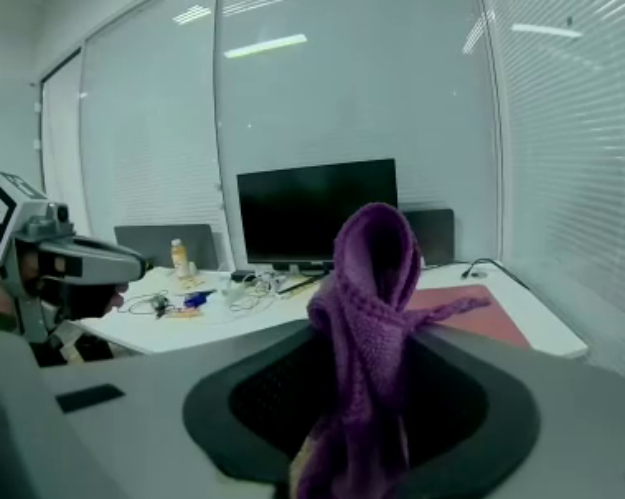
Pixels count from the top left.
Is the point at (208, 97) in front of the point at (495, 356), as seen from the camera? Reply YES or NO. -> NO
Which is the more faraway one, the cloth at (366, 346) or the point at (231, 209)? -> The point at (231, 209)
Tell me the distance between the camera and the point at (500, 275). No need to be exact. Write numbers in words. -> Seven hundred ninety millimetres
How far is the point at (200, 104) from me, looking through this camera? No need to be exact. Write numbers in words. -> One thousand seventy-one millimetres
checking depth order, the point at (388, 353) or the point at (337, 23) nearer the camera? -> The point at (388, 353)
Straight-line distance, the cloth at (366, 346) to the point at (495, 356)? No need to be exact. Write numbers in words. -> Forty-one millimetres
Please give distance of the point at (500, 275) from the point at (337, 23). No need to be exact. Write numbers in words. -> One thousand two hundred forty-four millimetres
